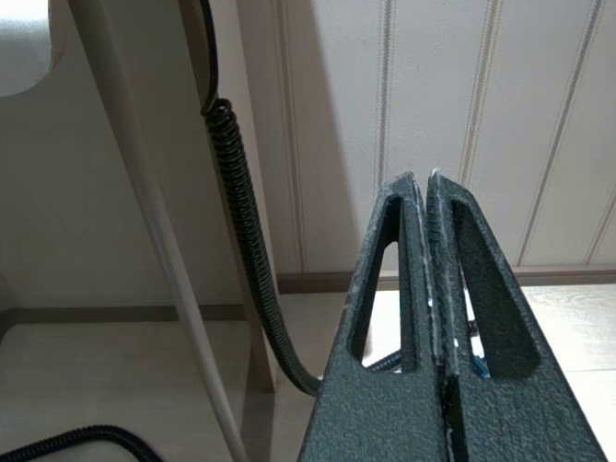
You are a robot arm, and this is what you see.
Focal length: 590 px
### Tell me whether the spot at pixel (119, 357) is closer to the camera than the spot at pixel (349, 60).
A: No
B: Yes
A

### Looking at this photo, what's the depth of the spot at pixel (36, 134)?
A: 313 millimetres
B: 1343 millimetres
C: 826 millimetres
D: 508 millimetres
C

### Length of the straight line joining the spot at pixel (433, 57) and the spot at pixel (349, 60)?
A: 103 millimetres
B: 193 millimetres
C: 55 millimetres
A

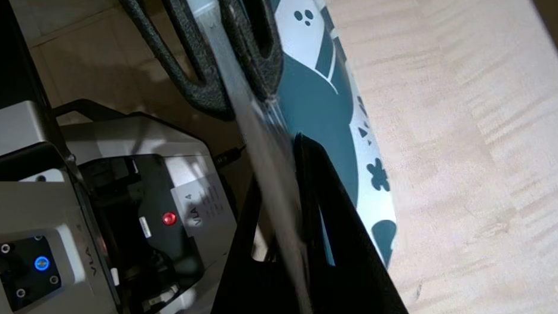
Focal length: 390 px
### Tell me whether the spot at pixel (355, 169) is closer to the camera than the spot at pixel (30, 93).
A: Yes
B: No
A

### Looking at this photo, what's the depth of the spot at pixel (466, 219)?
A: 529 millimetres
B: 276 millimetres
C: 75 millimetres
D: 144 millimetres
B

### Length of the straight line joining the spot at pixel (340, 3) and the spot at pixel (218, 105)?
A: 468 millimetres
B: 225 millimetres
B

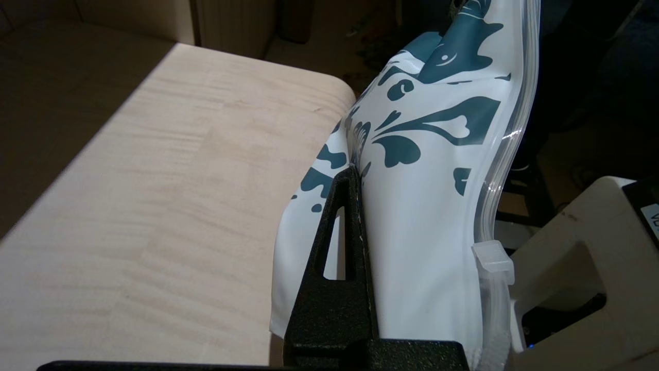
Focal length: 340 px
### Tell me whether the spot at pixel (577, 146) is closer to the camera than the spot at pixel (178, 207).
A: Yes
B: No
B

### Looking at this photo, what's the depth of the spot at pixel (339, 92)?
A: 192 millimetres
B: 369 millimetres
B

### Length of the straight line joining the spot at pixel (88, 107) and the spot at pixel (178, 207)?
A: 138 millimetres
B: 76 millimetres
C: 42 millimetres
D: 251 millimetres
A

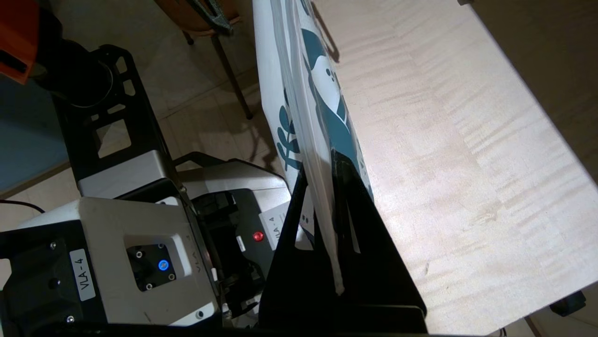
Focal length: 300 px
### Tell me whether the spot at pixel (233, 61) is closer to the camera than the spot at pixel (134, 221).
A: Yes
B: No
B

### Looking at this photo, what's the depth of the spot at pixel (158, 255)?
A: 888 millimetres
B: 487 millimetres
B

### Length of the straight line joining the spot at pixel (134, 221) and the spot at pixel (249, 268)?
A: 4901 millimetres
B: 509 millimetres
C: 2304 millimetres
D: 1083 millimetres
B

